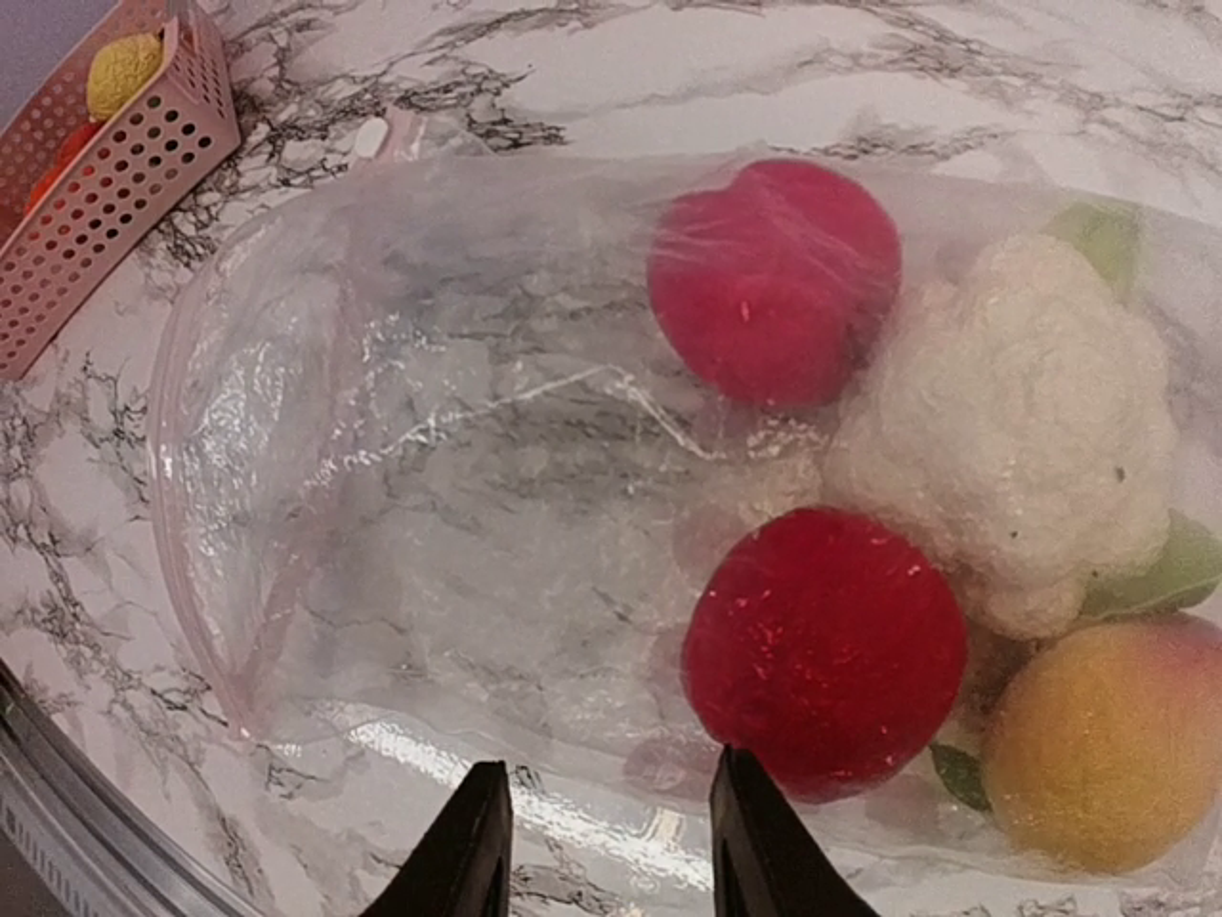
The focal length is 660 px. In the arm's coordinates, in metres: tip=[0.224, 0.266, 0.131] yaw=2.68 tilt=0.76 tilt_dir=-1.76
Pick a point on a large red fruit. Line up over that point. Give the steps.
Large red fruit: pixel (825, 648)
Spot straight below the gripper: (694, 699)
Gap right in the picture ≈ 0.038 m
Gap up in the picture ≈ 0.018 m
Picture right, in the arm's axes = (cos(yaw), sin(yaw)) = (cos(2.68), sin(2.68)) = (-0.895, 0.445)
Picture up, in the arm's axes = (-sin(yaw), cos(yaw)) = (-0.445, -0.895)
Move = gap right × picture right + gap up × picture up = 0.038 × (-0.895, 0.445) + 0.018 × (-0.445, -0.895) = (-0.042, 0.001) m
New position = tip + move = (0.224, 0.266) + (-0.042, 0.001) = (0.182, 0.267) m
Distance to move = √((-0.042)² + 0.001²) = 0.042 m
Lined up before the move (within 0.02 m)? 0.042 ≥ 0.02, so no
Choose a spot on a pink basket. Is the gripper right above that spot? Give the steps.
Pink basket: pixel (172, 134)
Spot straight below the gripper: (694, 699)
Gap right in the picture ≈ -0.276 m
Gap up in the picture ≈ 0.284 m
Picture right, in the arm's axes = (cos(yaw), sin(yaw)) = (cos(2.68), sin(2.68)) = (-0.895, 0.445)
Picture up, in the arm's axes = (-sin(yaw), cos(yaw)) = (-0.445, -0.895)
Move = gap right × picture right + gap up × picture up = -0.276 × (-0.895, 0.445) + 0.284 × (-0.445, -0.895) = (0.121, -0.377) m
New position = tip + move = (0.224, 0.266) + (0.121, -0.377) = (0.345, -0.111) m
Distance to move = √(0.121² + (-0.377)²) = 0.396 m
Lined up (within 0.02 m)? 0.396 ≥ 0.02, so no
